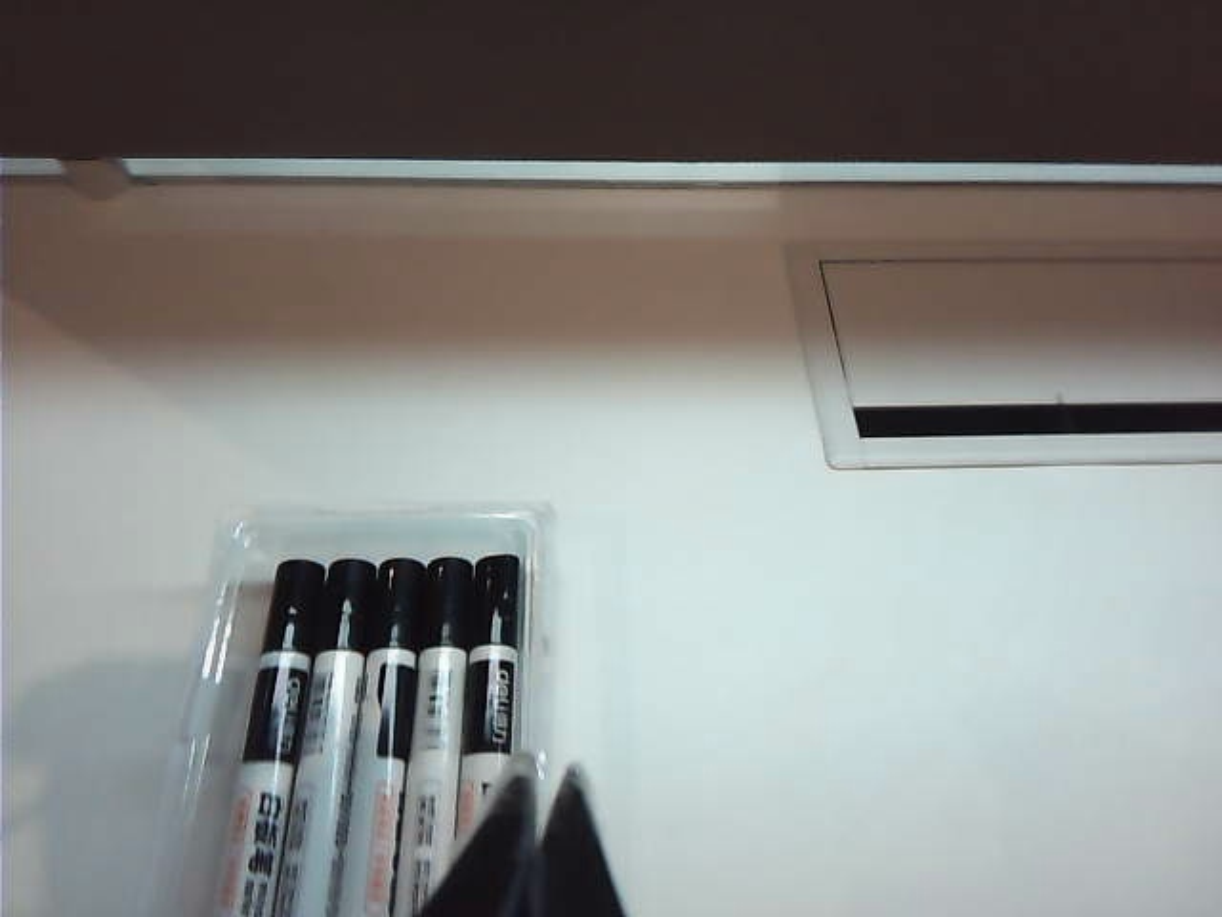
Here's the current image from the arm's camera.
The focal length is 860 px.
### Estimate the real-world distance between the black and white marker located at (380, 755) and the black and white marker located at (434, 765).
0.6 inches

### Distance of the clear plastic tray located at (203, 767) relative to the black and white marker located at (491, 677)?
3.3 inches

